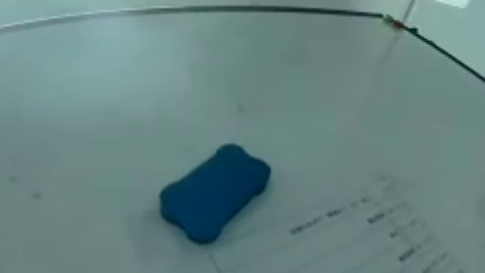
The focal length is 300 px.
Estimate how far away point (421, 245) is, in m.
0.211
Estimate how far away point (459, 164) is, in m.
0.310
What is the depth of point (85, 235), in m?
0.159
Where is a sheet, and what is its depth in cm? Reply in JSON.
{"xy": [413, 255], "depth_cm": 20.3}
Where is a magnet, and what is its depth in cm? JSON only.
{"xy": [217, 195], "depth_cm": 18.8}
